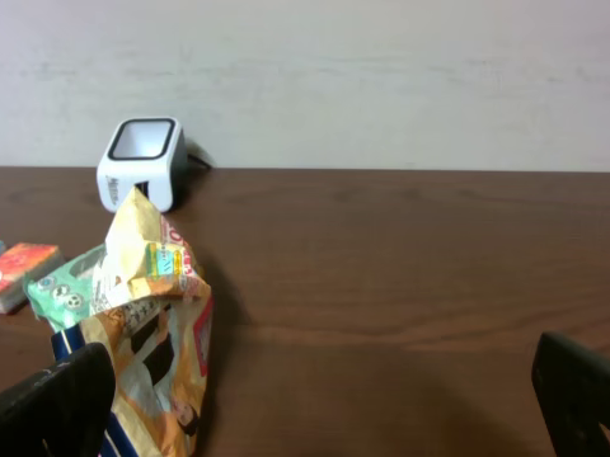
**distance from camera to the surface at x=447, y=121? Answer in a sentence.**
It's about 54.8 cm away.

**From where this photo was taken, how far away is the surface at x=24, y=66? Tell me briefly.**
Close to 57.0 cm.

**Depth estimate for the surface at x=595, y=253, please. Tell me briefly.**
Around 40.2 cm.

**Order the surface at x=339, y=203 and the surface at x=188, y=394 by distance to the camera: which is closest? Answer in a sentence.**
That's the surface at x=188, y=394.

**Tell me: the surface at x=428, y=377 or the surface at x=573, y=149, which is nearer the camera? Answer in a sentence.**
That's the surface at x=428, y=377.

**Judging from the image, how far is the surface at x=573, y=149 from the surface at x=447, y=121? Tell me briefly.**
approx 17.9 cm

